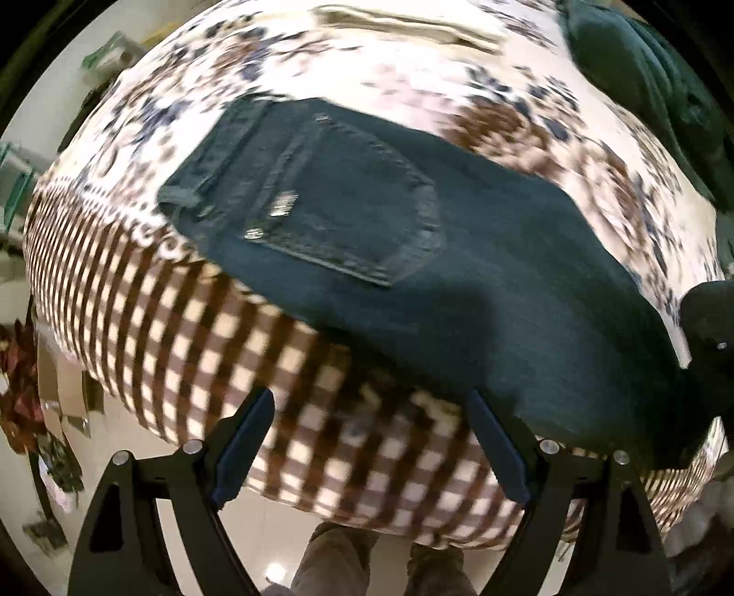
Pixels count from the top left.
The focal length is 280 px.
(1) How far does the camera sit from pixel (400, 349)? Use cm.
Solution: I'd estimate 16.6 centimeters.
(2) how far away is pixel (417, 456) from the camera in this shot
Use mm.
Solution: The camera is 167 millimeters from pixel (417, 456).
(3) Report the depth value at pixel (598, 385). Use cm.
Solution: Around 16.8 centimeters.
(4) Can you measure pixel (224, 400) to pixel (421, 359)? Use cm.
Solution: About 13.9 centimeters apart.
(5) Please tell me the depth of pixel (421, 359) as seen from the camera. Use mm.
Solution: About 166 millimeters from the camera.
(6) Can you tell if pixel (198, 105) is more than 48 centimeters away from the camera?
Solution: no
